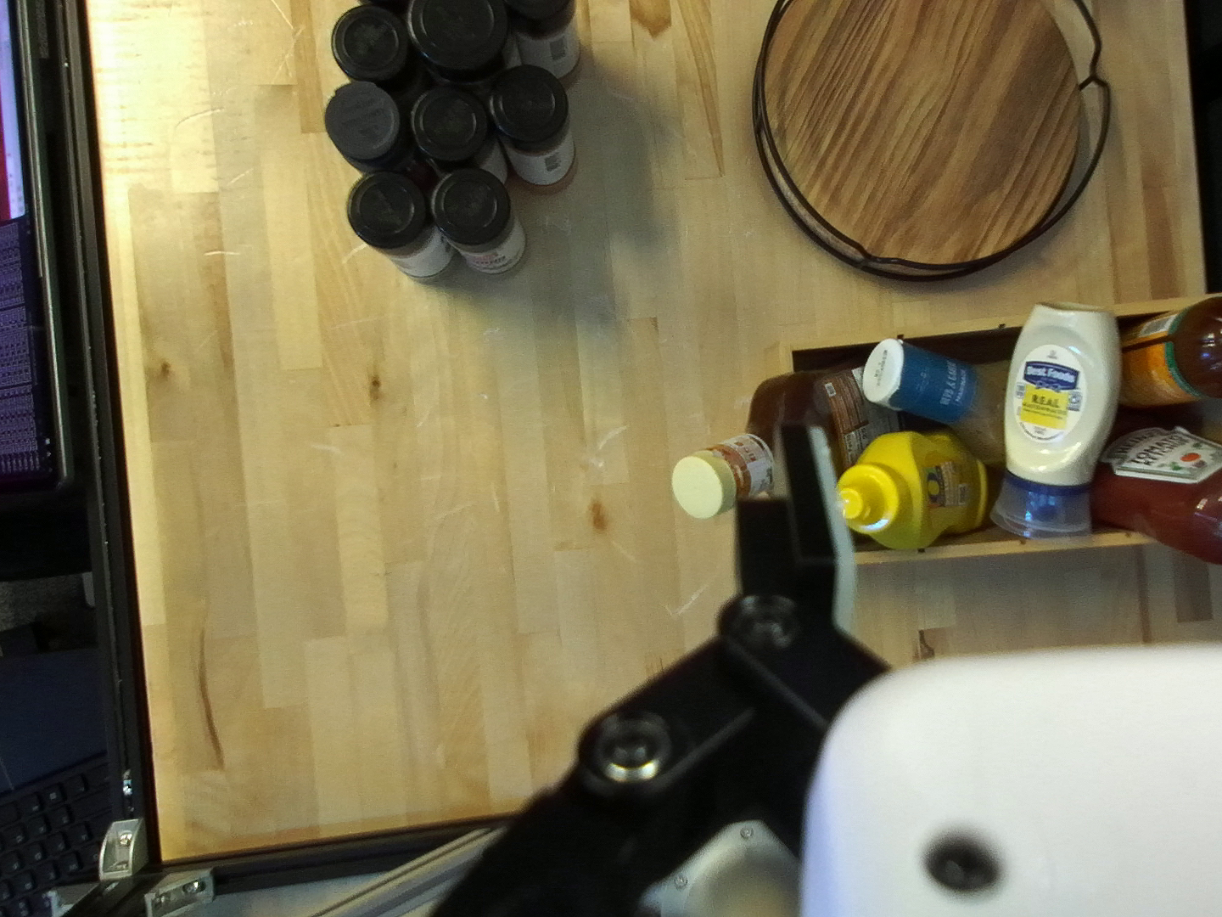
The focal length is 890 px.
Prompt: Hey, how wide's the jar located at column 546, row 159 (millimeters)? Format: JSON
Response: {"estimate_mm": 39}

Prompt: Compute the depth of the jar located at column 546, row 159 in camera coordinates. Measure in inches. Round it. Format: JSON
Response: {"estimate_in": 21}

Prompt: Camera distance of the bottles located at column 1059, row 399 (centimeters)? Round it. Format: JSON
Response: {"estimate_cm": 51}

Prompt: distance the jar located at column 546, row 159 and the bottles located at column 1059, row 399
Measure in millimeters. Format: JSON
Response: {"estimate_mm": 337}

